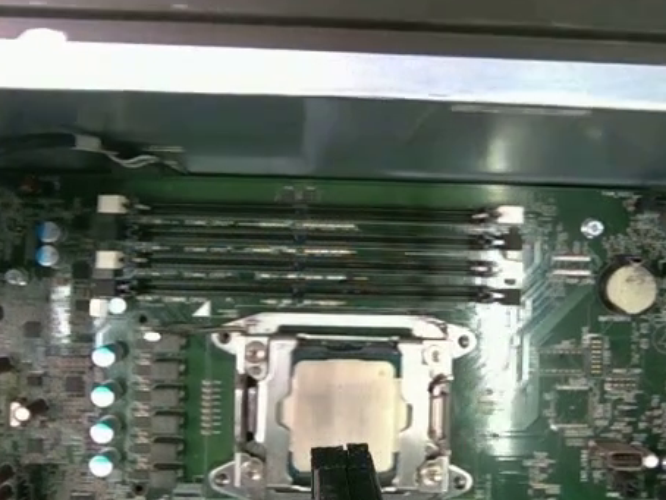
Point to the coin battery. (x=632, y=285)
i need the depth for the cpu
Use inches. Use a full sentence. The distance from the camera to the cpu is 8.7 in.
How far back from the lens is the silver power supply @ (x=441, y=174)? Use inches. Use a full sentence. I can't spot any silver power supply.
The point at (x=490, y=222): more than 20 in from the lens or not? Nope.
